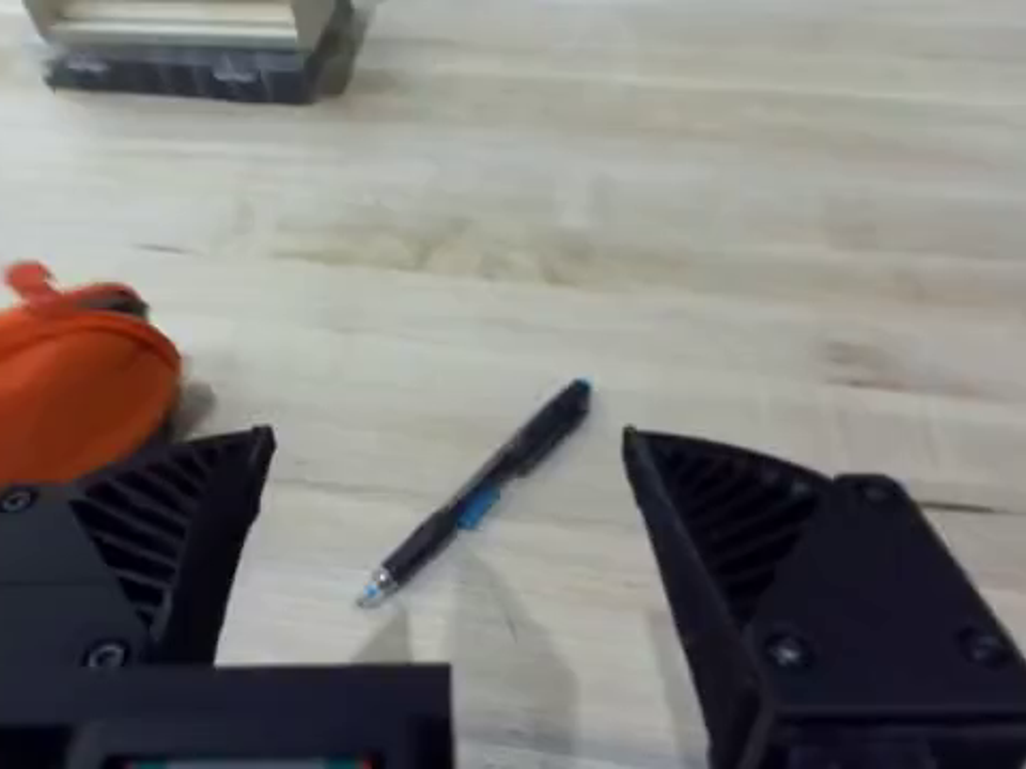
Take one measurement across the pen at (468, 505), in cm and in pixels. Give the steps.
True size ≈ 14.0 cm
Edge pixels: (363, 605), (589, 390)
Size in pixels = sqrt((589 - 363)^2 + (605 - 390)^2) = 312 px
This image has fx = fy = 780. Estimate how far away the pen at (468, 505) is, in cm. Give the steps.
Depth = focal length * true size / size in pixels = 780 * 14.0 / 312 = 35.0 cm
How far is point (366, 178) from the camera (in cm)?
47.1
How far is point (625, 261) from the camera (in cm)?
42.2
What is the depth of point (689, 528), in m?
0.140
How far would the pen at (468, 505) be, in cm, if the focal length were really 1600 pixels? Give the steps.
Depth = focal length * true size / size in pixels = 1600 * 14.0 / 312 = 71.8 cm
